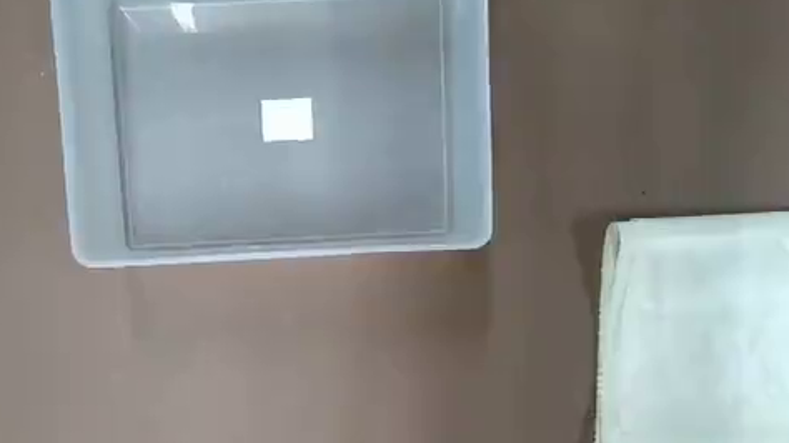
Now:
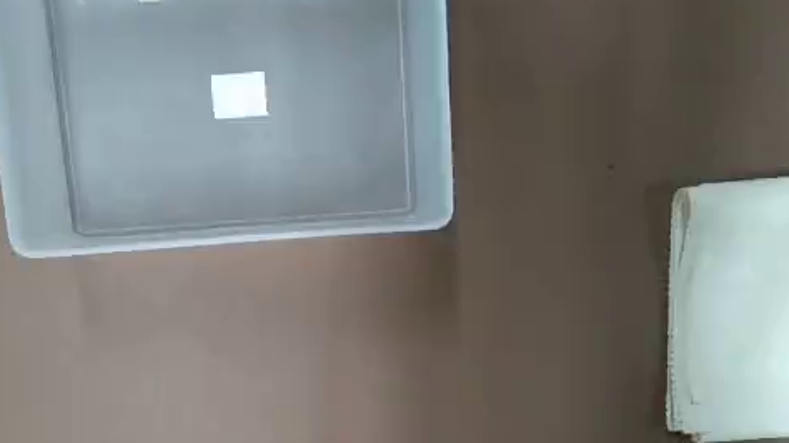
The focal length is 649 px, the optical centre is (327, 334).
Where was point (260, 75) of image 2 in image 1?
[308, 101]
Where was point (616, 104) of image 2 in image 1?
[649, 132]
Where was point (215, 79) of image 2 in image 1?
[265, 104]
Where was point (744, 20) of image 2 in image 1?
[775, 54]
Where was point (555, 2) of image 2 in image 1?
[590, 35]
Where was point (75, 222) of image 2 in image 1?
[129, 236]
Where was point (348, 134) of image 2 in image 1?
[390, 157]
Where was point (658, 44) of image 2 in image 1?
[690, 75]
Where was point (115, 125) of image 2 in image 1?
[170, 146]
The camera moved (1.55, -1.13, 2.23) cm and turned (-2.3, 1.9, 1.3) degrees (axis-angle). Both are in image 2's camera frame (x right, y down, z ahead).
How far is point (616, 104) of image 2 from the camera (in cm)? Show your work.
Match in image 1: (649, 132)
Lens distortion: small
Corrected for the turn = (649, 132) rotated by (2.3, -1.9, -1.3) degrees = (622, 99)
Parallax in x = 622 - 616 = 6 px, too small to triangulate
Depth ≈ 55.8 cm
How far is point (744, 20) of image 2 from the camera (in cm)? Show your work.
Match in image 1: (775, 54)
Lens distortion: small
Corrected for the turn = (775, 54) rotated by (2.3, -1.9, -1.3) degrees = (745, 19)
Parallax in x = 745 - 744 = 1 px, too small to triangulate
Depth ≈ 55.0 cm
